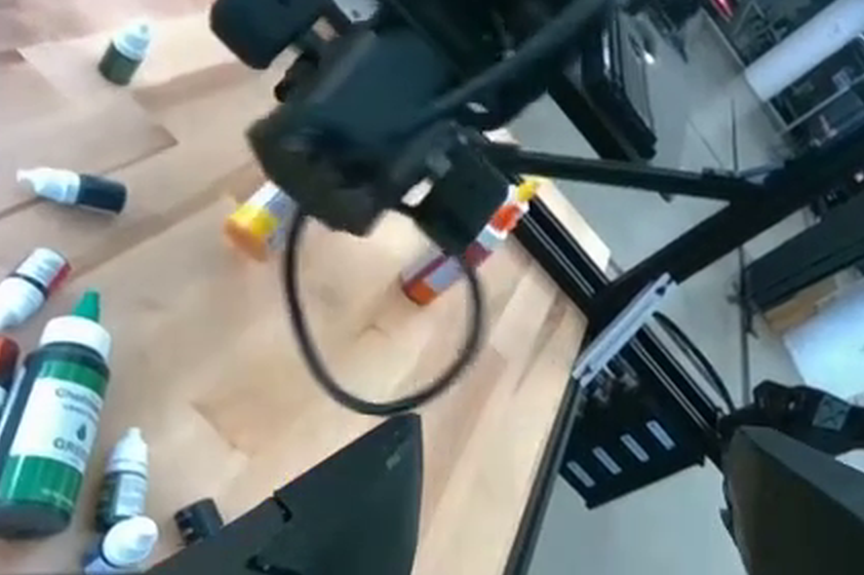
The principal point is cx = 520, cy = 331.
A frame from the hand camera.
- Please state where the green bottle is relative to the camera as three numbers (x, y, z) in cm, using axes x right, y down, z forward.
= (-19.3, 6.0, 25.9)
